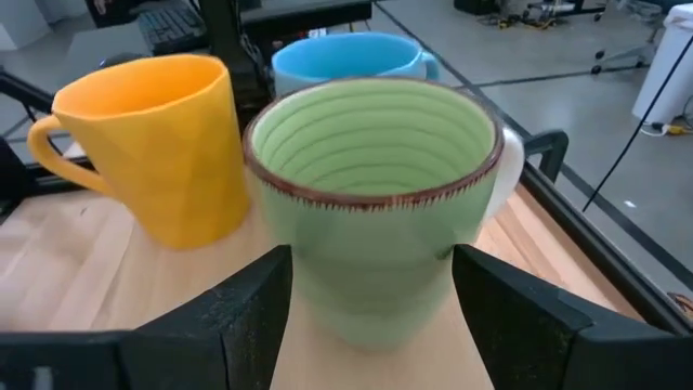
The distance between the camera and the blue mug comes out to twenty-two centimetres.
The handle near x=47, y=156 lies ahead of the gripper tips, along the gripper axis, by ten centimetres.
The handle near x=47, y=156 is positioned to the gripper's left.
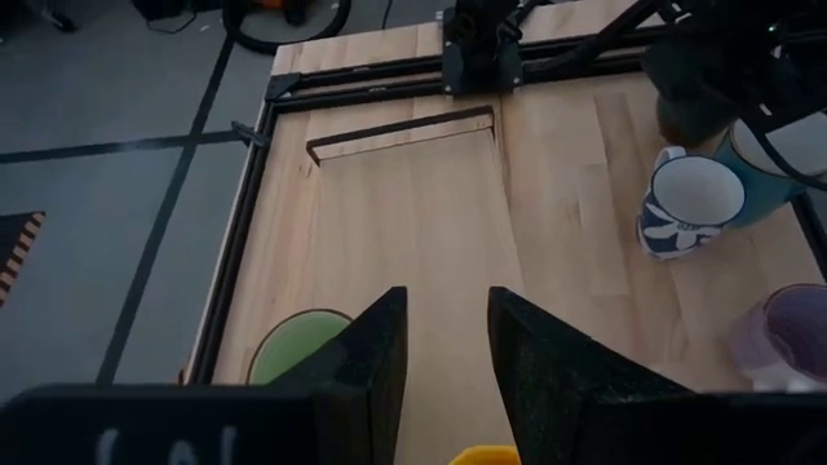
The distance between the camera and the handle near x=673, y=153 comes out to forty-five centimetres.
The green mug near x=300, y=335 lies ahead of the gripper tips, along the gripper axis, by fifteen centimetres.
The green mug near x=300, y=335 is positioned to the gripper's left.
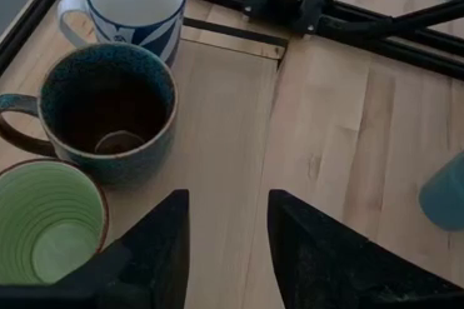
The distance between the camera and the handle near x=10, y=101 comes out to twenty-nine centimetres.
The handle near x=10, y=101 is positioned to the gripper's left.
